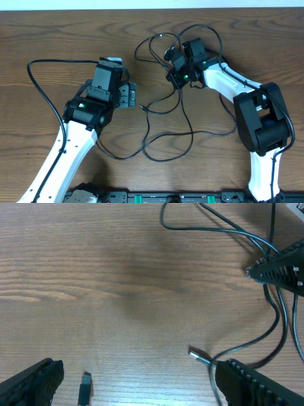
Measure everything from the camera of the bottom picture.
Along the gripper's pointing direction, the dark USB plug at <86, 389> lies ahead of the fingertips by 4.3 in.
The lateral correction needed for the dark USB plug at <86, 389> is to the left.
